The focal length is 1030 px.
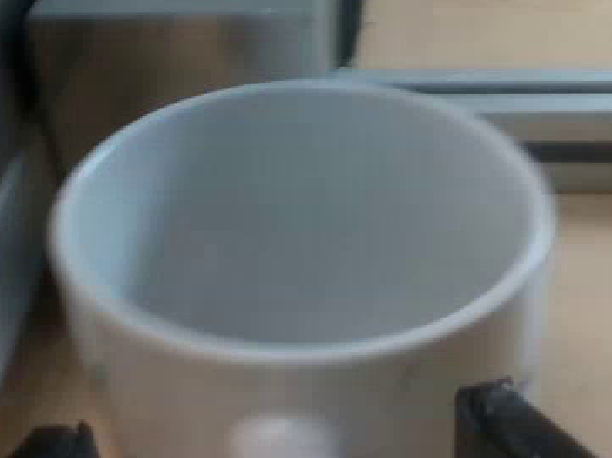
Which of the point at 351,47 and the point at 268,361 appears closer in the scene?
the point at 268,361

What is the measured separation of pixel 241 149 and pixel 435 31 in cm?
25.2

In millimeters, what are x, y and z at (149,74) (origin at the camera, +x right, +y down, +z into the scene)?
(-42, -42, 278)

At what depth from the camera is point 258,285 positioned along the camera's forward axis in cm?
22.7

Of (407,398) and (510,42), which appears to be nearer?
(407,398)

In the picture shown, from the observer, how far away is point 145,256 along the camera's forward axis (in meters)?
0.201

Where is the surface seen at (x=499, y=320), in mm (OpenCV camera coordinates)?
(29, 14, 157)

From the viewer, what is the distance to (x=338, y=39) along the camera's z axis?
399 millimetres

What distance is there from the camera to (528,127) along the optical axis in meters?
0.323

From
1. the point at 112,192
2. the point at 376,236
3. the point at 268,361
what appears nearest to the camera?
the point at 268,361

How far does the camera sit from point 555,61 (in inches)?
16.30

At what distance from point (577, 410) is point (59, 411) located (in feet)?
0.433

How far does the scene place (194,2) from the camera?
10.80 inches

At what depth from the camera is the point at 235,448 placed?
14.8 centimetres

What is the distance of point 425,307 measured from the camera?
212 mm

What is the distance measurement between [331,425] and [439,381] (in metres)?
0.017

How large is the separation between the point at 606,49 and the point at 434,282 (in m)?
0.247

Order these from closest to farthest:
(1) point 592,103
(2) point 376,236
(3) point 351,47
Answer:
(2) point 376,236
(1) point 592,103
(3) point 351,47

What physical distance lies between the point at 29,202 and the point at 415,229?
12.0 cm

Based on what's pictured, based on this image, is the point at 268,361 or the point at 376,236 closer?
the point at 268,361

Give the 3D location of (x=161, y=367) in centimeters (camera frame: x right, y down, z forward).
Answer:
(-2.1, 2.0, 15.0)

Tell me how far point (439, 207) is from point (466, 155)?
1.4cm

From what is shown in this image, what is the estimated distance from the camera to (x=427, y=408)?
6.08 inches
